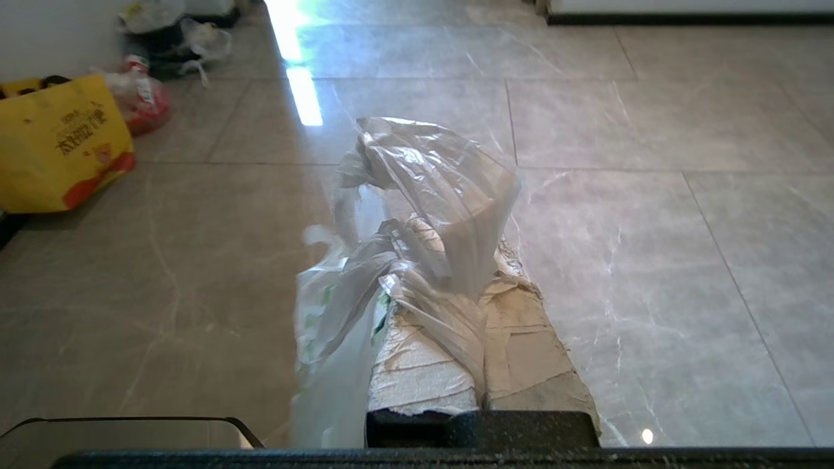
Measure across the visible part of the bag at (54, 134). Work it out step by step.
Physical span ≈ 25.0 cm
Endpoints: (43, 90), (74, 206)
Apparent span = sqrt((74 - 43)^2 + (206 - 90)^2) = 120 px
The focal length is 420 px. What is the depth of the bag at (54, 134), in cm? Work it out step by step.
Distance from the camera = focal length * physical span / apparent span = 420 * 25.0 / 120 = 87.5 cm
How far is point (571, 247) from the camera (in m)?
0.898
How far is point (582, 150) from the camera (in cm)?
110.1
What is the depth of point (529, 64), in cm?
137.4
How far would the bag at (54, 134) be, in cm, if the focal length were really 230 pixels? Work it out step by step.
Distance from the camera = focal length * physical span / apparent span = 230 * 25.0 / 120 = 47.9 cm
